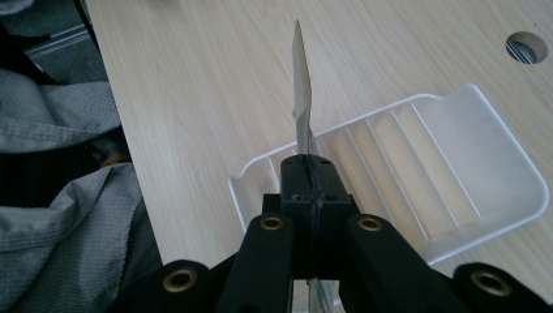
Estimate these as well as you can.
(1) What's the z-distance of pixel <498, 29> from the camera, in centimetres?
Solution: 37.2
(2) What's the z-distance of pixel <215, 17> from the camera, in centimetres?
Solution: 41.0
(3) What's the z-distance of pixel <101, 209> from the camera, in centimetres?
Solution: 41.4
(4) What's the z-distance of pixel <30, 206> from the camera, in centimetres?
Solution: 37.2
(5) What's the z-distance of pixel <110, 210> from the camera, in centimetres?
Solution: 41.1
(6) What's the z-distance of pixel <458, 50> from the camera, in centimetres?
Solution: 36.7
